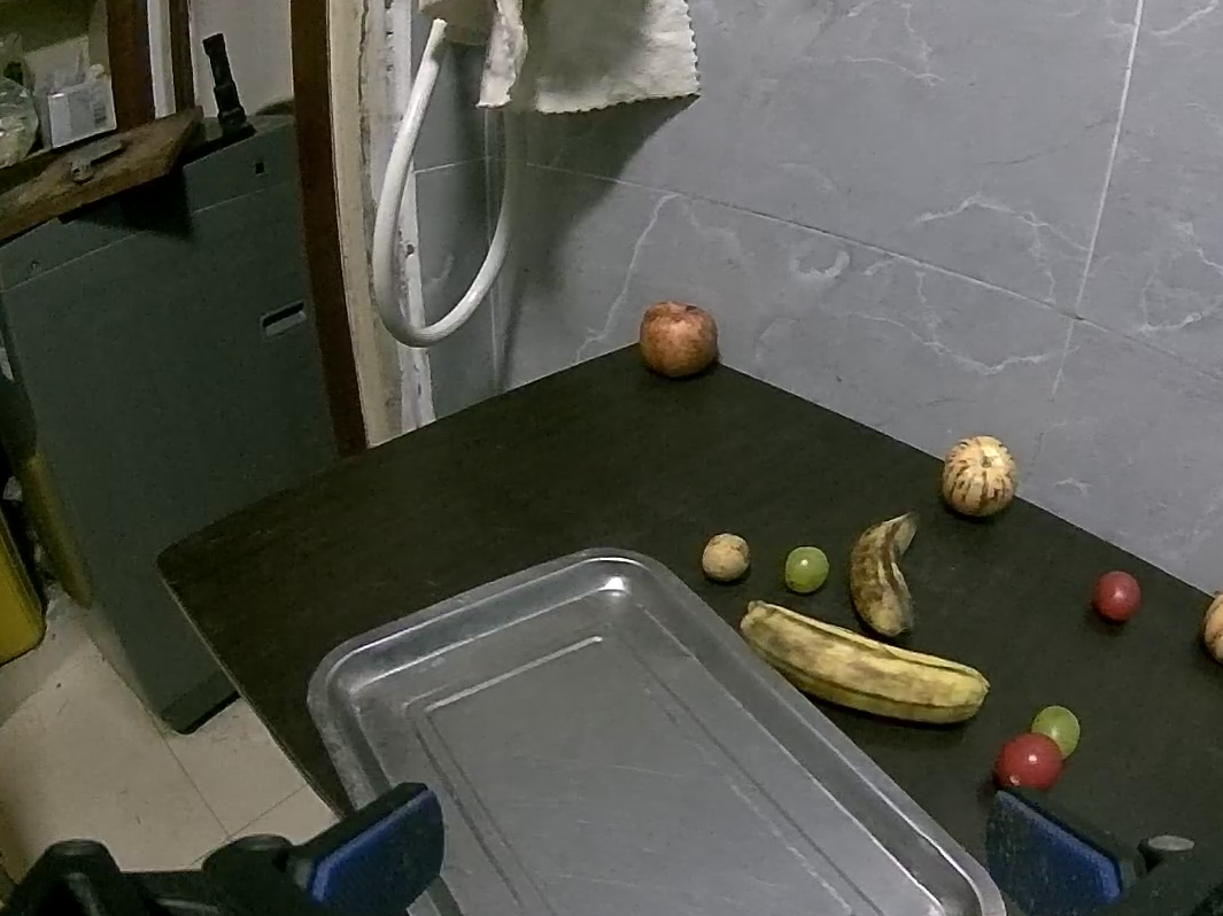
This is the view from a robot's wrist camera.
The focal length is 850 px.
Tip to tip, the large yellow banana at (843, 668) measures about 12.6 cm.
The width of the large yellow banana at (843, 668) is 3.5 cm.
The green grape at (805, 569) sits 48.8 cm from the camera.
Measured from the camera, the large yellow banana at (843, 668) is 41.2 cm away.
